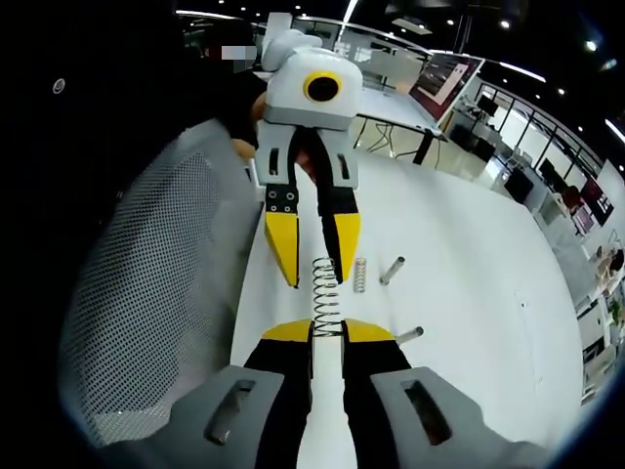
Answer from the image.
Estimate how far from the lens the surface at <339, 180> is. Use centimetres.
About 15.6 centimetres
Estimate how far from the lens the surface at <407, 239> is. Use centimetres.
About 35.8 centimetres
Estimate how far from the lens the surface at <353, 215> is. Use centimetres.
About 15.4 centimetres
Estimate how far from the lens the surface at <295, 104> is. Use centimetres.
About 13.3 centimetres
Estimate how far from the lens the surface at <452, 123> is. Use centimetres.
About 385.0 centimetres
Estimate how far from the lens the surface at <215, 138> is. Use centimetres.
About 23.6 centimetres
